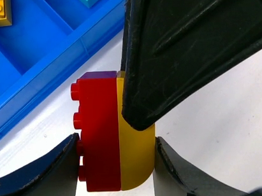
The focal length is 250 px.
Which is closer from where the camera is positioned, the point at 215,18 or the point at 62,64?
the point at 215,18

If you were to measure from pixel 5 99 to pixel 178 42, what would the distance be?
224mm

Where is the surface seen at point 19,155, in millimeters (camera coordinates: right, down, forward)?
(-152, 79, 335)

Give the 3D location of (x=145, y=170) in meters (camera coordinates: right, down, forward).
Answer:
(0.007, 0.039, 0.132)

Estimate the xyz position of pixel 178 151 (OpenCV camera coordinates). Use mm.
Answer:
(65, 73, 336)

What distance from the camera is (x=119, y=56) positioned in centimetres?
36.3

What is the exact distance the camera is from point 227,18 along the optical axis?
9.7 centimetres

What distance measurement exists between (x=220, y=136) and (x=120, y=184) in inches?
9.61

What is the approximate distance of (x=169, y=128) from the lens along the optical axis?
13.48 inches

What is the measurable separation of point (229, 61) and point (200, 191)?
0.05m

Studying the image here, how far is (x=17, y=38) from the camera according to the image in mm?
365

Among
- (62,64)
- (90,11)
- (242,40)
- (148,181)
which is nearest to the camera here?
(242,40)

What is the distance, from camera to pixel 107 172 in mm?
131

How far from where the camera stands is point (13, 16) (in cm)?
37.2

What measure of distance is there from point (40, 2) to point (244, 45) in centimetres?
32.1

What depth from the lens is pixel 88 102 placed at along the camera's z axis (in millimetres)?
124

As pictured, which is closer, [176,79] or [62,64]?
[176,79]

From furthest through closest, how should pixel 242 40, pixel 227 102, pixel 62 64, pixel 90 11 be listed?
pixel 90 11 > pixel 227 102 > pixel 62 64 > pixel 242 40

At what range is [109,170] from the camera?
0.13 metres

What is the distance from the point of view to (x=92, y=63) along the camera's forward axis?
0.36 meters

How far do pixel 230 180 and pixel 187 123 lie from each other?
0.310 ft

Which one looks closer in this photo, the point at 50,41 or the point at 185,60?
the point at 185,60

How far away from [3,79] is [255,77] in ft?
1.17
